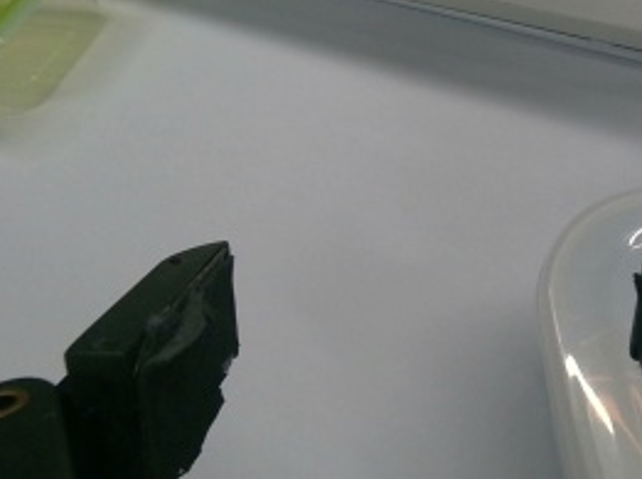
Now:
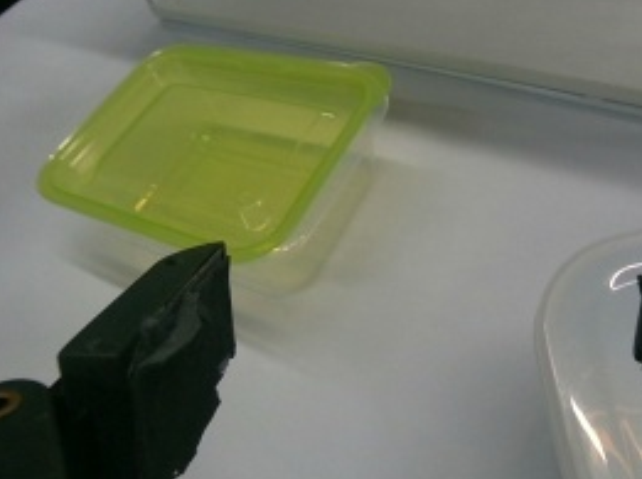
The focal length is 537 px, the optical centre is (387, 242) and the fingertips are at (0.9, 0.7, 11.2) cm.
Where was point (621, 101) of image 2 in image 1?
[629, 47]
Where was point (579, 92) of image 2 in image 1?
[584, 35]
